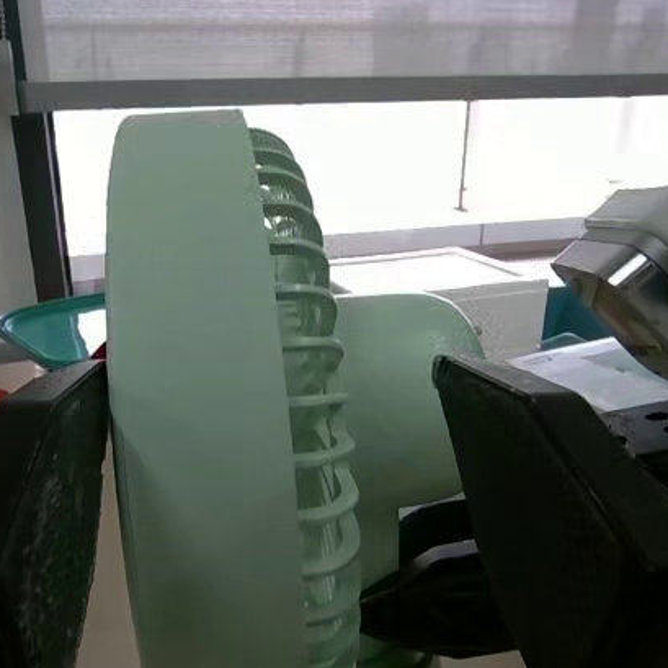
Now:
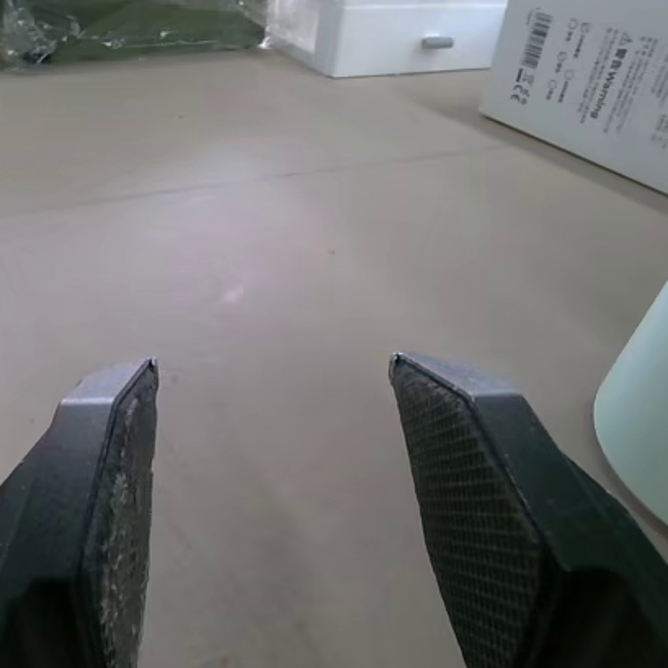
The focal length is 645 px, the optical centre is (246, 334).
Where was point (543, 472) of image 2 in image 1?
on the gripper
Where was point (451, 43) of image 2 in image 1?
hidden
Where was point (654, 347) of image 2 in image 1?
out of view
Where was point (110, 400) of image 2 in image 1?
on the gripper
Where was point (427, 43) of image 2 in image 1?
hidden
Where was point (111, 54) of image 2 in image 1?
hidden
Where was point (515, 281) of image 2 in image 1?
out of view
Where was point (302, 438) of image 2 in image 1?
out of view
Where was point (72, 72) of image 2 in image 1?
hidden
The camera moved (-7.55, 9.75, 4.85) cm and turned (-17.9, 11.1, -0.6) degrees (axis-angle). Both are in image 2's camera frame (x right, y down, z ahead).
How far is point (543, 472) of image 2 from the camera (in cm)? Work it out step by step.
Same point in image 1: it moves with the camera, so can't triangulate
Depth by eye ≈ 6.8 cm
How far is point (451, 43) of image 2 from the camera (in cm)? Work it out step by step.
Same point in image 1: hidden, so can't triangulate
Depth by eye ≈ 47.4 cm
